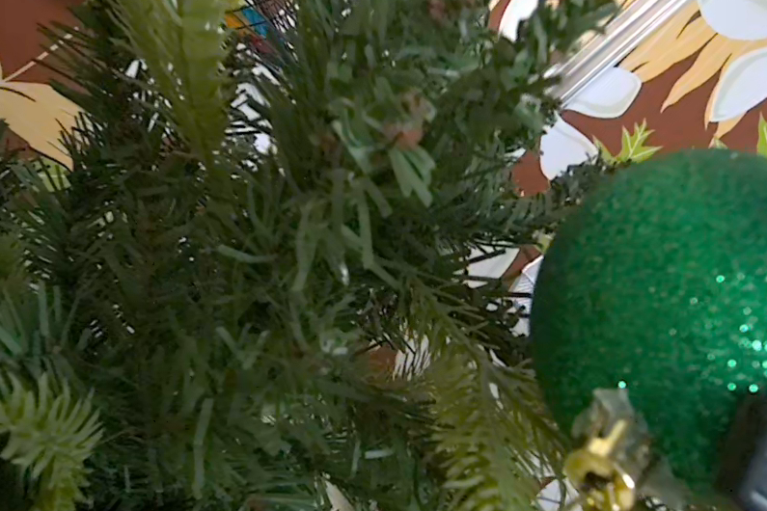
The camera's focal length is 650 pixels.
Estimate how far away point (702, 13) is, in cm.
79.9
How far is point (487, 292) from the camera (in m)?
0.179
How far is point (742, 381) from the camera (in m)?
0.090
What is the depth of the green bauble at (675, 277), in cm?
9.4
